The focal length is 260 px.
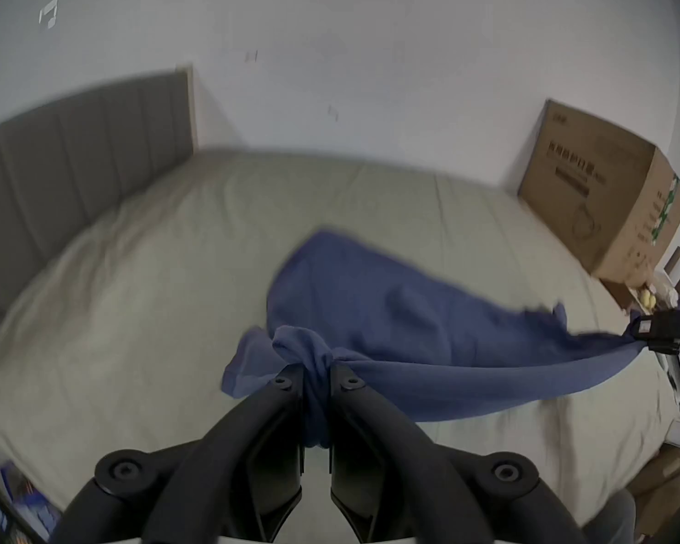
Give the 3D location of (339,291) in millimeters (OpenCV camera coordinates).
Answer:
(-1, 31, 408)

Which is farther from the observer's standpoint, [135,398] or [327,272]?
[327,272]

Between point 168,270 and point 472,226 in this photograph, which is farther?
point 472,226

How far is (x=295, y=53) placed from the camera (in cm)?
70.7

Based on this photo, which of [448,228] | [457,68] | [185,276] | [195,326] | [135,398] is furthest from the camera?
[457,68]

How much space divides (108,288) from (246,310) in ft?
0.888

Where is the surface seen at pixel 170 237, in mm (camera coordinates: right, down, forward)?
(-355, -70, 467)

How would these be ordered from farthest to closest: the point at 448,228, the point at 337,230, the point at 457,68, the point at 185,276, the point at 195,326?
the point at 457,68
the point at 448,228
the point at 337,230
the point at 185,276
the point at 195,326

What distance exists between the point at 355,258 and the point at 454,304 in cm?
19.4

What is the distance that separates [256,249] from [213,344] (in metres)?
0.214

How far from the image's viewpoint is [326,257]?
462mm

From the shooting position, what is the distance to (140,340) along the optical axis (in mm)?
289

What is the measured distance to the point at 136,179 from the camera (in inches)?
23.67

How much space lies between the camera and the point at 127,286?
1.150 ft

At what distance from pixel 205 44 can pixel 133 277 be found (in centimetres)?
92.9

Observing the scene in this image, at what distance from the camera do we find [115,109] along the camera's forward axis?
42.8cm

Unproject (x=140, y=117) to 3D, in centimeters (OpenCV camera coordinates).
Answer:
(-60.7, -47.2, 53.9)

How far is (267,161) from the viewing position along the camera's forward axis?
861mm

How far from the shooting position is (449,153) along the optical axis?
97.0 centimetres

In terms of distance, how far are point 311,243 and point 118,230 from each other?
0.467 metres

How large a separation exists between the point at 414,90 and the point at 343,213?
0.638 metres

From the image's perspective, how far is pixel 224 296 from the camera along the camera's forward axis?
0.379 m

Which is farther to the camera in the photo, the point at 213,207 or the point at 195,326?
the point at 213,207
